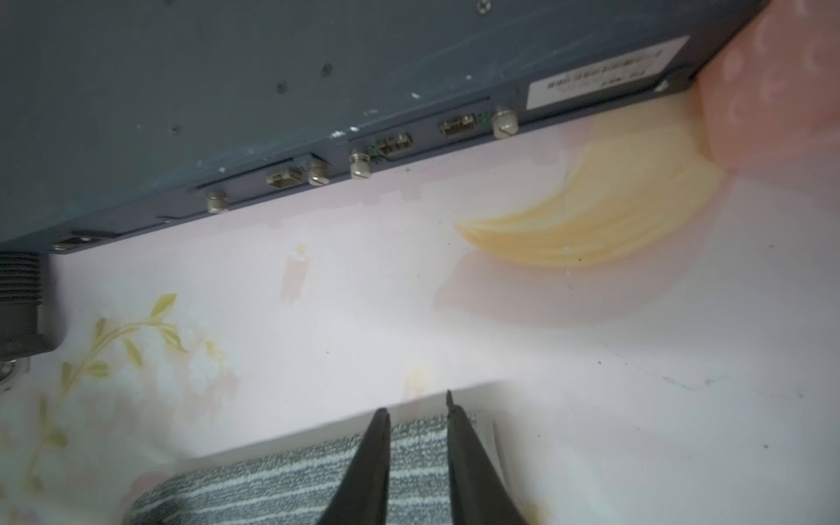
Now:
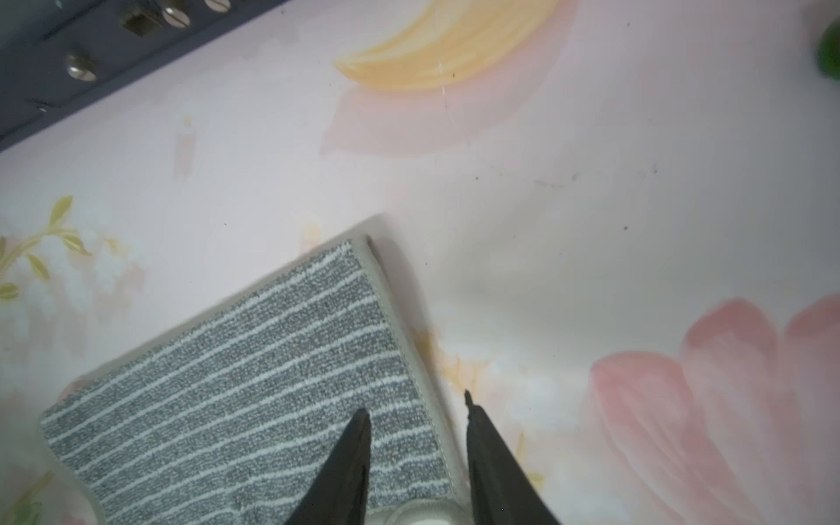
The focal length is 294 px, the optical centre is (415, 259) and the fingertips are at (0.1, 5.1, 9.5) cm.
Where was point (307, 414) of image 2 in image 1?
out of view
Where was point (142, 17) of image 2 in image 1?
[288, 179]
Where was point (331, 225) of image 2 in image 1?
[440, 378]
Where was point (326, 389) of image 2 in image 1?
out of view
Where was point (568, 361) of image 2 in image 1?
out of view
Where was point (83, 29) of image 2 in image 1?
[231, 182]
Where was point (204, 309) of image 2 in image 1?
[296, 430]
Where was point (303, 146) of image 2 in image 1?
[415, 297]
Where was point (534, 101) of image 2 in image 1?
[666, 298]
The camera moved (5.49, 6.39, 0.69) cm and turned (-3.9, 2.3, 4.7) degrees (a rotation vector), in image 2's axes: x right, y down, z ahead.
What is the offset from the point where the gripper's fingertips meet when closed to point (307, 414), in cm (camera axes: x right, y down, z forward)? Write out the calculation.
Match in image 1: out of view, so can't triangulate
Estimated depth: about 16.1 cm
Right of the camera: about -5.9 cm
Down from the camera: about 7.9 cm
From the fingertips = (right, down, depth) - fingertips = (-5.9, 7.9, 16.1) - (0.1, 5.1, 9.5) = (-6.0, 2.8, 6.6) cm
Between the fingers? no
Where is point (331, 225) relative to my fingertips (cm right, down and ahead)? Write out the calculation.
Match in image 1: (440, 378)
Lens distortion: small, but non-square pixels can throw off triangulation
Estimated depth: about 15.5 cm
Right of the camera: about -4.4 cm
Down from the camera: about -1.6 cm
From the fingertips = (right, down, depth) - fingertips = (-4.4, -1.6, 15.5) - (0.1, 5.1, 9.5) = (-4.5, -6.7, 6.0) cm
Between the fingers? no
